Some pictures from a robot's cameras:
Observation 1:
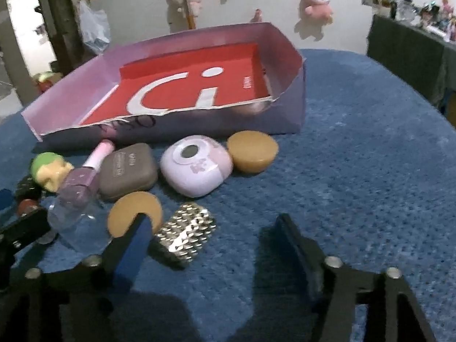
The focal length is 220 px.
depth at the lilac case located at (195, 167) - 0.143 meters
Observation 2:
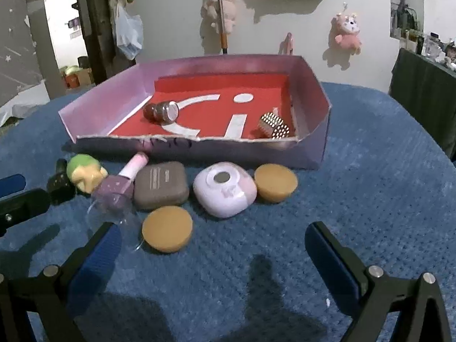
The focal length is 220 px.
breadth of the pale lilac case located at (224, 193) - 0.046 meters
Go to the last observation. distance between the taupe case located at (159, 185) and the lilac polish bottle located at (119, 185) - 0.040 meters
